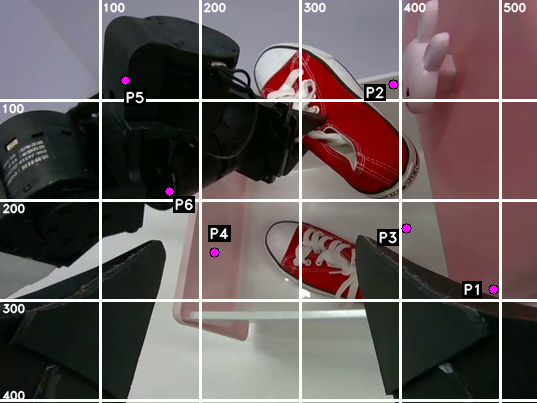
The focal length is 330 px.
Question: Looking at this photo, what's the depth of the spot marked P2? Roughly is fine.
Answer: The depth is 42 centimeters.

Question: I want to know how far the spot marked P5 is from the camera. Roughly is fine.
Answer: Depth: 17 centimeters.

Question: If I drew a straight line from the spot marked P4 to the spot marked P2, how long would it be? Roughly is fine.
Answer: Estimated: 32 centimeters.

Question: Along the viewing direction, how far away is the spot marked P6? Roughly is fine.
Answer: 22 centimeters or so.

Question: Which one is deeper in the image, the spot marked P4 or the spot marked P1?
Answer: It's the spot marked P4.

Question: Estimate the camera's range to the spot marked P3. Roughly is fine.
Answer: Approximately 49 centimeters.

